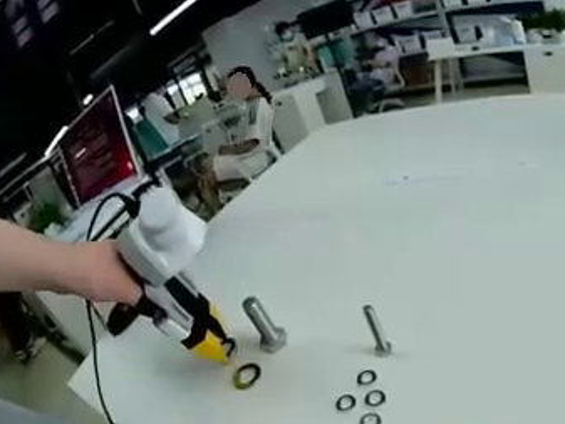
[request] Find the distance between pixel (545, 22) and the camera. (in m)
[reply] It's 2.207m away.
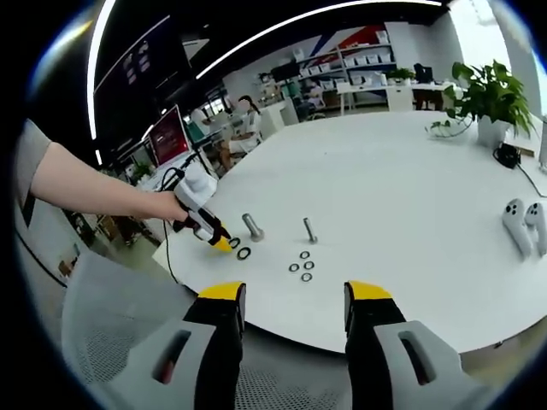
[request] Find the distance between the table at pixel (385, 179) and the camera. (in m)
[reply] It's 0.419m away.
